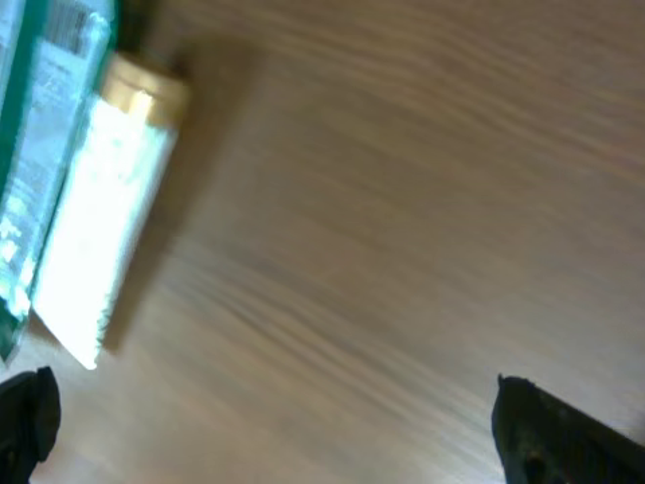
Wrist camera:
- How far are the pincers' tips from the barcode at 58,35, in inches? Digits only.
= 11.3
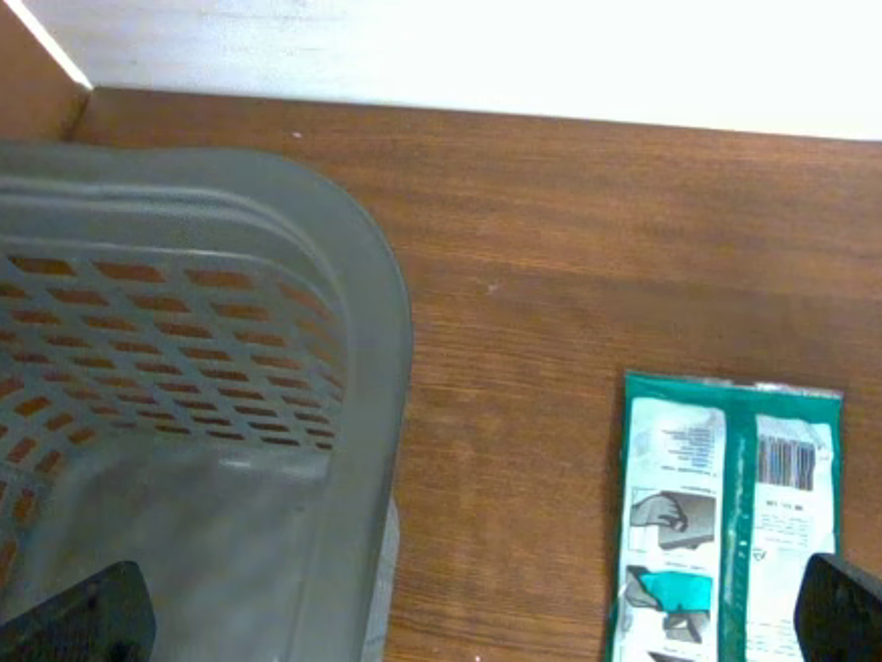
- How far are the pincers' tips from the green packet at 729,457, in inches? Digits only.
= 14.4
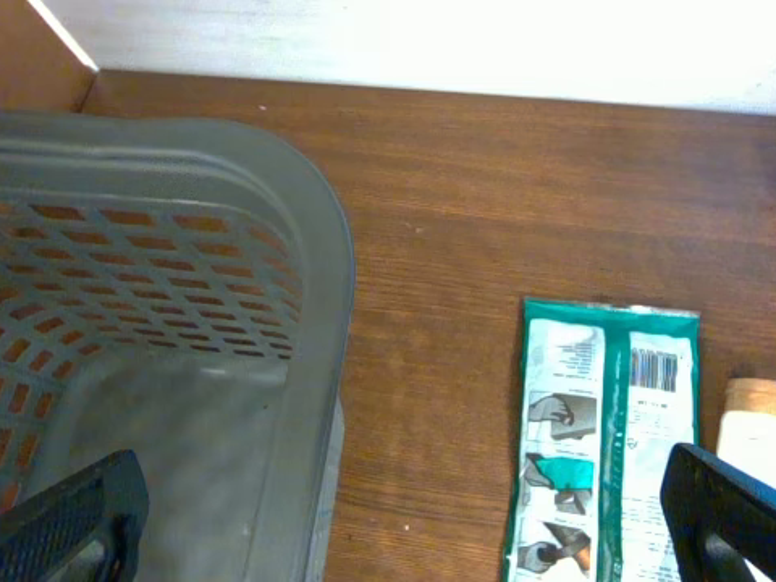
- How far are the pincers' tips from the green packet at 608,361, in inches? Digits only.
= 14.4
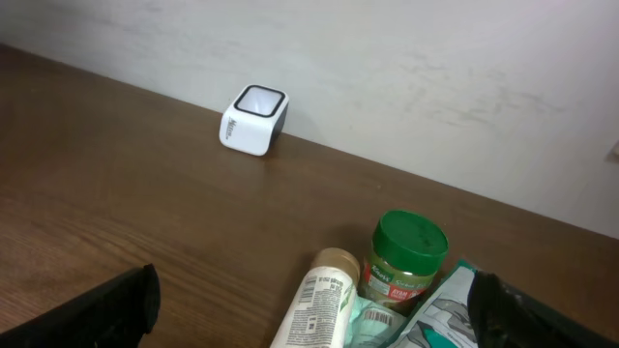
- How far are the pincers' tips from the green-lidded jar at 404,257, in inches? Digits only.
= 7.7
